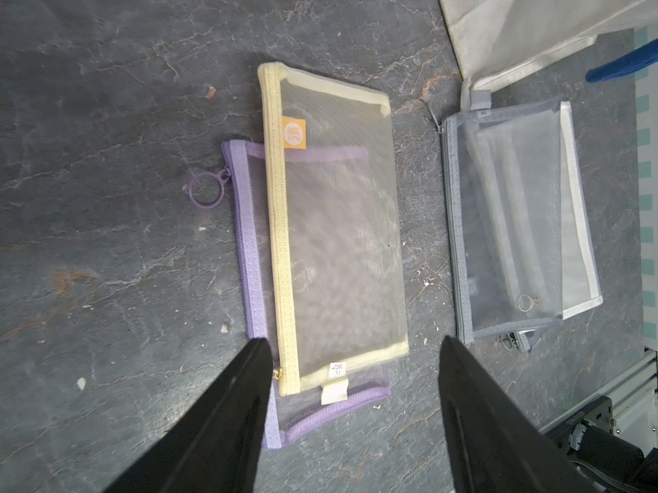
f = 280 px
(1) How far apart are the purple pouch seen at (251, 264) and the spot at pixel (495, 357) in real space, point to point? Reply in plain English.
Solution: It comes to 11.8 inches.
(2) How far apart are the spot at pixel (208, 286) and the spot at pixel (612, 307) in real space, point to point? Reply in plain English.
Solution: It comes to 24.3 inches.
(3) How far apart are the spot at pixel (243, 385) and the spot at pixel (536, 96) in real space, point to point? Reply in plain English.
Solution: It comes to 18.3 inches.
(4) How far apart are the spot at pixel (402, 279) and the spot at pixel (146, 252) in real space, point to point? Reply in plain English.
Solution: It comes to 8.1 inches.
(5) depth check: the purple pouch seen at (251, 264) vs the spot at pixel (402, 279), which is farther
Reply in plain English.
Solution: The spot at pixel (402, 279) is the farther one.
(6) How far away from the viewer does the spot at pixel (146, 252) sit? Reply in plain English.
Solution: That's 7.5 inches.
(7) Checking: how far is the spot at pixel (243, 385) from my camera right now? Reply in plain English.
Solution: 3.1 inches.
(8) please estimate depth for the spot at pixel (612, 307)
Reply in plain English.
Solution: The depth is 17.0 inches.
